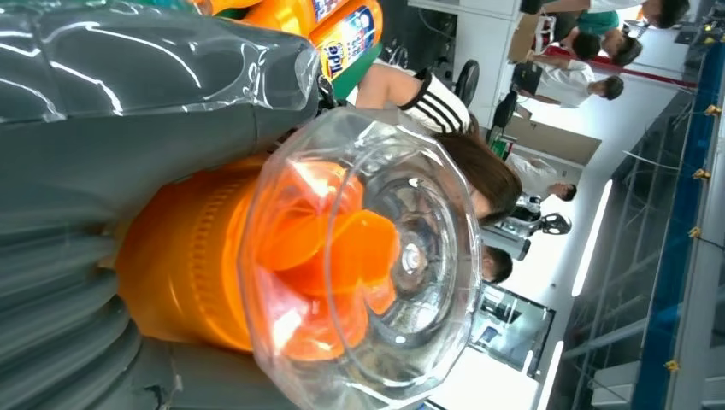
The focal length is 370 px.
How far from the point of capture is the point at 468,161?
916 mm
